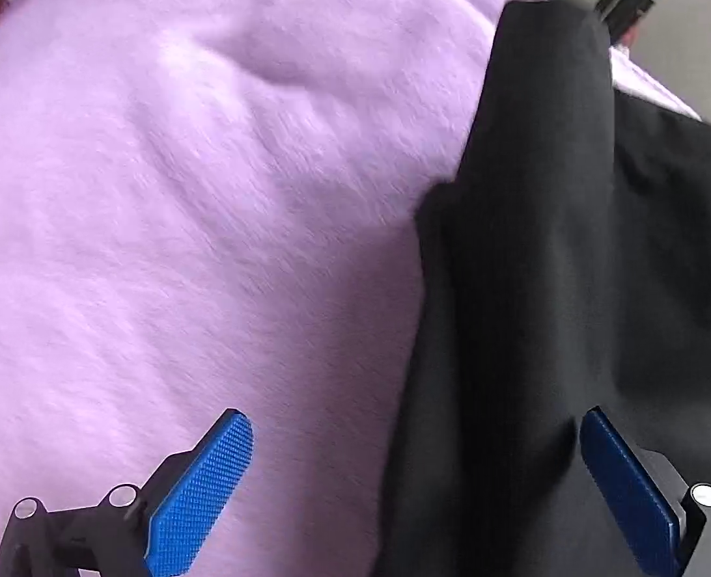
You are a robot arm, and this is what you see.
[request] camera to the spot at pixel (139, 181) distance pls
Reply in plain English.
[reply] I'd estimate 18.9 centimetres.
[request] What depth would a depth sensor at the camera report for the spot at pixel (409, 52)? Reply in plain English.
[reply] Estimated at 20.3 centimetres.
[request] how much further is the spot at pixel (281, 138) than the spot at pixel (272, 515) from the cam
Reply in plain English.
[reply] My estimate is 5.3 centimetres.
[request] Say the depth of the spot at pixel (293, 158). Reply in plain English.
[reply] About 20.1 centimetres from the camera.
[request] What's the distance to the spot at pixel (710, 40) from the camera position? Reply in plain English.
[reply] 39.3 centimetres.
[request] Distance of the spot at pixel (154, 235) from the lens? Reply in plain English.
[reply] About 18.3 centimetres.
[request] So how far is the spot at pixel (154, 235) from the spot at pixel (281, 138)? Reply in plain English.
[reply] Around 8.2 centimetres, point to point.
